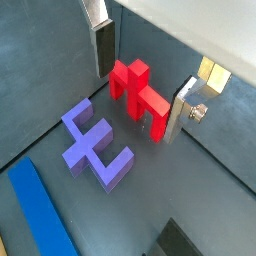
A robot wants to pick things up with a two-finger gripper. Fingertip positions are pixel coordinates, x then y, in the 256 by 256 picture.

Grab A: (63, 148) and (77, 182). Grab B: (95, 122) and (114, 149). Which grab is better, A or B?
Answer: B

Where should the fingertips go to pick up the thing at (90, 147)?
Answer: [[89, 128], [106, 158]]

